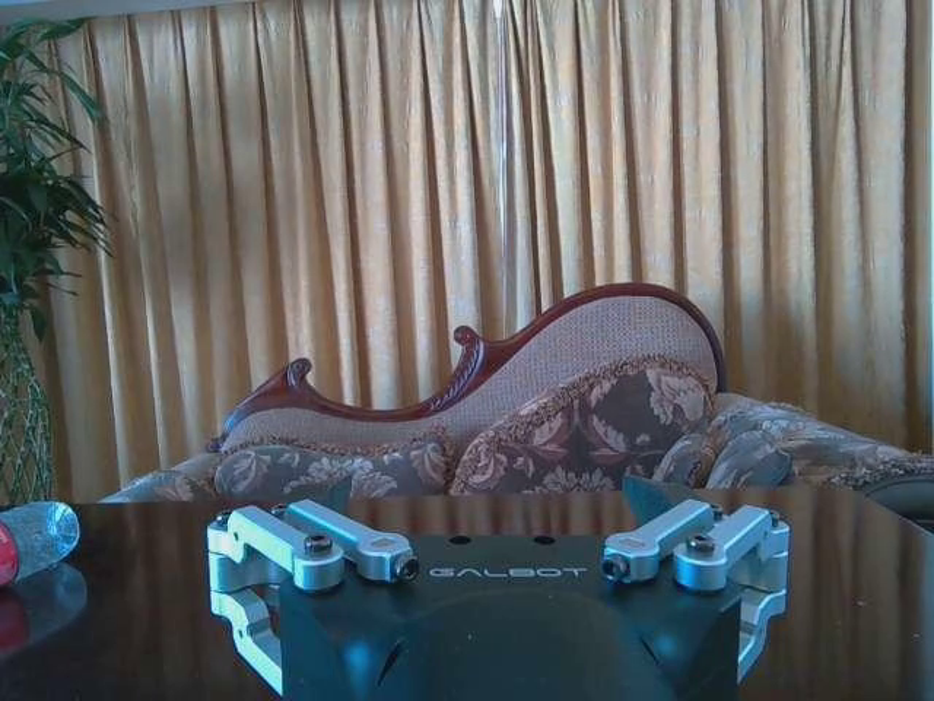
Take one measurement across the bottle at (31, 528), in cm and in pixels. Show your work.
True size ≈ 6.3 cm
Edges: (25, 504), (43, 569)
Apparent size = sqrt((43 - 25)^2 + (569 - 504)^2) = 67 px
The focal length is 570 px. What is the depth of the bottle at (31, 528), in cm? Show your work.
Distance from the camera = focal length * true size / apparent size = 570 * 6.3 / 67 = 53.6 cm
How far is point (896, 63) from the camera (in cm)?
219.3
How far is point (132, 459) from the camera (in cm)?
253.8
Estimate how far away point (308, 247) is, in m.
2.429
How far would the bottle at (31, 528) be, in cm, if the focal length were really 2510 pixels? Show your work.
Distance from the camera = focal length * true size / apparent size = 2510 * 6.3 / 67 = 236.0 cm
